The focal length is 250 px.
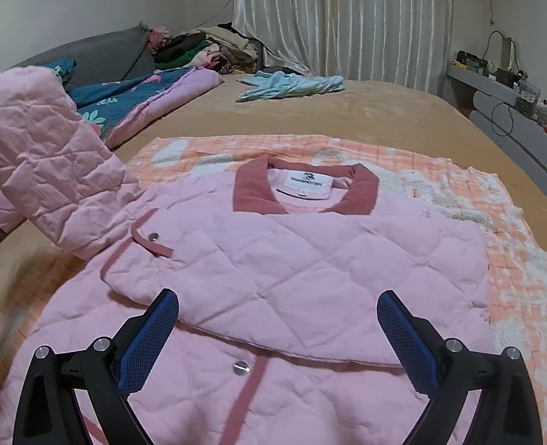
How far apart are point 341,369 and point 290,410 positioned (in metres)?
0.058

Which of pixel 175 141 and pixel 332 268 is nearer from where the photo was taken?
pixel 332 268

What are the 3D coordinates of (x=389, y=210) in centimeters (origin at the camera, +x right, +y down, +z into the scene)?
(17.2, -1.8, 33.8)

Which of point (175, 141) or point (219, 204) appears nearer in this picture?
point (219, 204)

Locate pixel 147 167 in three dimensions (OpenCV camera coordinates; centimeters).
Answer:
(-31.4, -13.7, 54.4)

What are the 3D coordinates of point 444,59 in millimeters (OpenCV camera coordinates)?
(1765, -1699, 1665)

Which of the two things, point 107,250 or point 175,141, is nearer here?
point 107,250

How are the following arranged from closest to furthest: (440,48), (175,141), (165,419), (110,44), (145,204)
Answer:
(165,419)
(145,204)
(175,141)
(110,44)
(440,48)

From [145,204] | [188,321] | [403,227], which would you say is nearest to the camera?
[188,321]

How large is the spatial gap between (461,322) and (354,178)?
27.4 centimetres

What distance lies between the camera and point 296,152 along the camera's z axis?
1.717 feet

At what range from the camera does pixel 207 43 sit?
1638mm

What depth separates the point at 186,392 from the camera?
0.169m

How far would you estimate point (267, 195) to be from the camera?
1.220ft

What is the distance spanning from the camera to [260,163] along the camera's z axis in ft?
1.416

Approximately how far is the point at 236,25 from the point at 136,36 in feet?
3.429

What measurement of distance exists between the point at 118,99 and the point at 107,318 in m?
0.844

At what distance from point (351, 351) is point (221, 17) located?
2960mm

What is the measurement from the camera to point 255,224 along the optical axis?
0.295 m

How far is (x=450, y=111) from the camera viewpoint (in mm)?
908

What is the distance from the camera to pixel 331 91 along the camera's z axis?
1014mm

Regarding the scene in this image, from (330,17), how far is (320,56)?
1.503 feet

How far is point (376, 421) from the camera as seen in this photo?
0.465 ft
